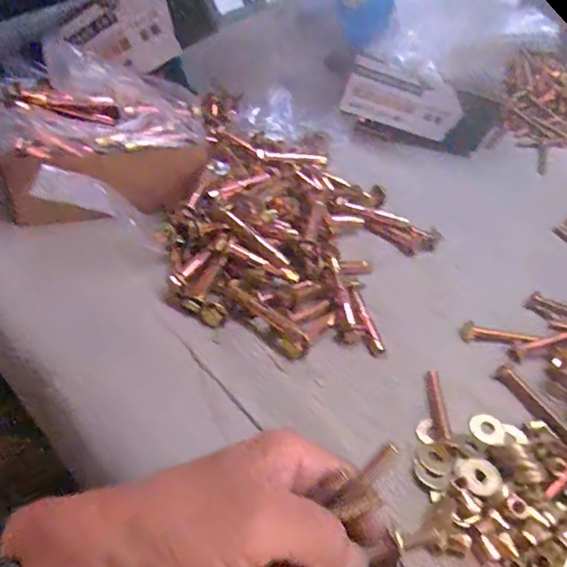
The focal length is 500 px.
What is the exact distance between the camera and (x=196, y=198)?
39.0 centimetres

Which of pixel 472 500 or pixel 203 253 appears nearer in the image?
pixel 472 500

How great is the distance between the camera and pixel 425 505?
0.275 meters

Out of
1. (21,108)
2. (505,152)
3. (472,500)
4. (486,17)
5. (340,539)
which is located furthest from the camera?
(505,152)

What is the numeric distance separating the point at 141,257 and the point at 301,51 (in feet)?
1.040

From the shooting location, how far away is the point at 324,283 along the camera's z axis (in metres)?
0.374

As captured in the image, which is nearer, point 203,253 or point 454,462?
point 454,462

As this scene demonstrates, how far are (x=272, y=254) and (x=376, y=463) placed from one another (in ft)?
0.581

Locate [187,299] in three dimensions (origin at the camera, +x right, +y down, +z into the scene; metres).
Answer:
(-0.066, 0.011, 0.348)

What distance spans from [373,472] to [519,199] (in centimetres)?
43.5

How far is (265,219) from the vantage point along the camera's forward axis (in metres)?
0.367

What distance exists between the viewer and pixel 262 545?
195mm

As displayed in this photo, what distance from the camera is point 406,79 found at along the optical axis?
497mm

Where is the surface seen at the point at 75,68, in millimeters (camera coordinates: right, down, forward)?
(-151, -156, 366)

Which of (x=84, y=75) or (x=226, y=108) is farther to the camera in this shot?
(x=226, y=108)

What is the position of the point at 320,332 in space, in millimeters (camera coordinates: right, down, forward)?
(25, 34, 349)

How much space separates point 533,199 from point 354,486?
1.468 feet

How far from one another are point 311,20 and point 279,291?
33.9 centimetres

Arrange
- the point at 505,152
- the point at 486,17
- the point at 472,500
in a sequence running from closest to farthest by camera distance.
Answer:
the point at 472,500
the point at 486,17
the point at 505,152

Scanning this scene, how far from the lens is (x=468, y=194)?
557mm

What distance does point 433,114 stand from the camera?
0.531 metres

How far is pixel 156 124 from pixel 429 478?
30.8 centimetres

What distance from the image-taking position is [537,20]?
19.70 inches
